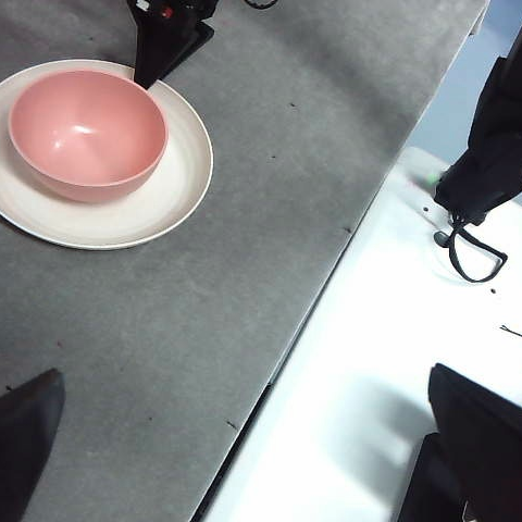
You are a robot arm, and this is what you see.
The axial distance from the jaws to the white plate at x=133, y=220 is 300mm.
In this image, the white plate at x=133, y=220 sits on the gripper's left.
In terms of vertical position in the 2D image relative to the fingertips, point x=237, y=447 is further down.
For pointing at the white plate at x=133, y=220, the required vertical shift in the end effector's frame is down.
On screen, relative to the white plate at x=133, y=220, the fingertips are lower.
